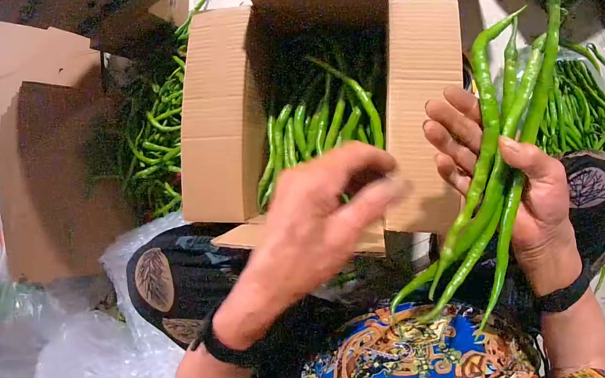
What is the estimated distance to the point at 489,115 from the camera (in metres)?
0.196

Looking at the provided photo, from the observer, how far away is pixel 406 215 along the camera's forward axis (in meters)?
0.335

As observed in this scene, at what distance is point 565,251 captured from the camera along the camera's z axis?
195 millimetres

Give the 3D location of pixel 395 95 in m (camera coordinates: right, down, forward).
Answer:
(0.103, -0.108, 0.324)

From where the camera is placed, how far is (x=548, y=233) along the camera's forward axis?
196 mm

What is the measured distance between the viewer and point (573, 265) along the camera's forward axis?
192 millimetres

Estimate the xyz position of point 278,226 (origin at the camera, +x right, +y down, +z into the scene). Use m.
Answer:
(-0.015, 0.024, 0.192)

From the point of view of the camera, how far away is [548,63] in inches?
6.63

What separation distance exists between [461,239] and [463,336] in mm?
166

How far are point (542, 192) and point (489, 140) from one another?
6.0cm

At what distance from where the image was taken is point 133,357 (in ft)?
1.910

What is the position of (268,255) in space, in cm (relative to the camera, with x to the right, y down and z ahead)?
(-2.2, 4.3, 19.3)

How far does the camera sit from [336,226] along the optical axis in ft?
0.636

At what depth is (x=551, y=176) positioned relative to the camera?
0.173 metres
